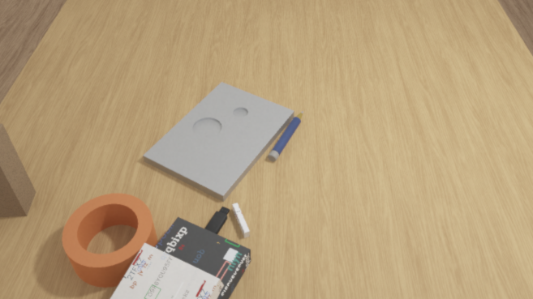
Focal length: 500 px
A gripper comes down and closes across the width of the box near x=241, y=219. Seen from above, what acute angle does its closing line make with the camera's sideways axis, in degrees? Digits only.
22
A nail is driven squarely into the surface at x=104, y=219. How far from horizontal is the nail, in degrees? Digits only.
0
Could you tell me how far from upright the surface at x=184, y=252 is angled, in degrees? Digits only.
90
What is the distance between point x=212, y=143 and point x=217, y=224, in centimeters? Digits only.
15.0
